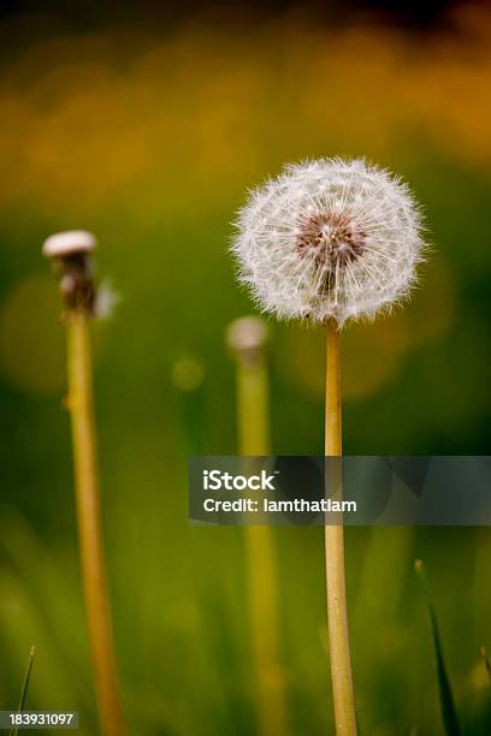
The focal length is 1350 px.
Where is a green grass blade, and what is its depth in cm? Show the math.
Pixel: (441, 662)
Edges: (419, 559), (454, 735)
Span in the image = sqrt((454 - 419)^2 + (735 - 559)^2) = 179 px
Physical span ≈ 4.3 cm
Distance = focal length * physical span / span in the image = 1350 * 4.3 / 179 = 32.4 cm
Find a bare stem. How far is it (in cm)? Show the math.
Pixel: (336, 555)
Edges: (329, 320), (343, 735)
Span in the image = sqrt((343 - 329)^2 + (735 - 320)^2) = 415 px
Physical span ≈ 9.5 cm
Distance = focal length * physical span / span in the image = 1350 * 9.5 / 415 = 30.9 cm
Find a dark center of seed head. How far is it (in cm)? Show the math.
Pixel: (330, 239)
Edges: (297, 233), (365, 245)
Span in the image = sqrt((365 - 297)^2 + (245 - 233)^2) = 69 px
Physical span ≈ 1.6 cm
Distance = focal length * physical span / span in the image = 1350 * 1.6 / 69 = 31.3 cm
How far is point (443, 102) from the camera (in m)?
0.406
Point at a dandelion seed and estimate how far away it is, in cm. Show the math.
Pixel: (329, 241)
Edges: (235, 253), (420, 229)
Span in the image = sqrt((420 - 235)^2 + (253 - 229)^2) = 187 px
Physical span ≈ 4.5 cm
Distance = focal length * physical span / span in the image = 1350 * 4.5 / 187 = 32.5 cm
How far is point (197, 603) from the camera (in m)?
0.385
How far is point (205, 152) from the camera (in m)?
0.410
